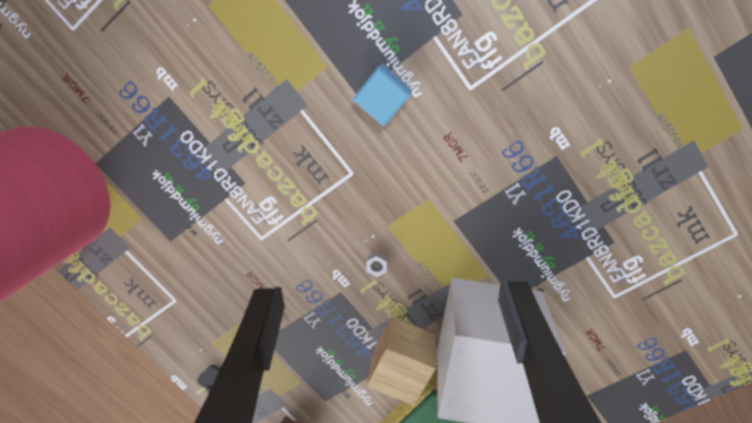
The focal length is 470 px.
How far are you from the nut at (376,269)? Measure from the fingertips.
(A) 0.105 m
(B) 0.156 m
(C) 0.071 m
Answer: B
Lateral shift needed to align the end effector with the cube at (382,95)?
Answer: 0.002 m to the left
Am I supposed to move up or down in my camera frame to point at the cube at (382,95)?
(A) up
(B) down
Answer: A
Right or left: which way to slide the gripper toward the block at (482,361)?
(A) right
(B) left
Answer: A
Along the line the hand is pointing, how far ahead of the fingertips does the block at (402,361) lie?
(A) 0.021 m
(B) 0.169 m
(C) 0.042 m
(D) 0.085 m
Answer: D
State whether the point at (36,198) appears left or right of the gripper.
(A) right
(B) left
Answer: B
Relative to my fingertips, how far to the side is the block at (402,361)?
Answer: 0.009 m to the right
